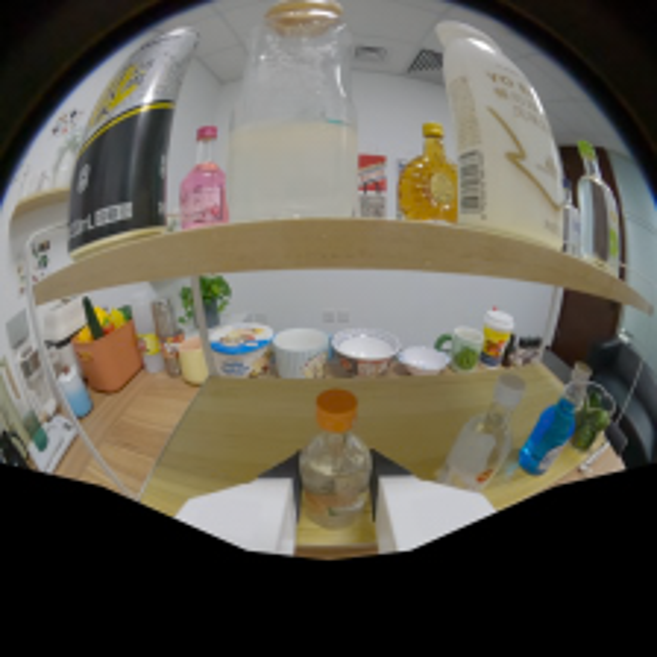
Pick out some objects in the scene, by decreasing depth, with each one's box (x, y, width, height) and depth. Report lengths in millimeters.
- green potted plant: [179, 276, 53, 52]; 1214 mm
- white bowl: [399, 346, 53, 29]; 593 mm
- white bowl: [331, 328, 71, 47]; 575 mm
- green and white mug: [434, 326, 50, 46]; 553 mm
- white bowl: [273, 328, 55, 50]; 494 mm
- white bottle: [129, 293, 35, 79]; 492 mm
- pink bottle: [179, 126, 50, 103]; 159 mm
- clear glass bottle: [399, 123, 59, 100]; 156 mm
- clear glass bottle: [437, 372, 88, 118]; 115 mm

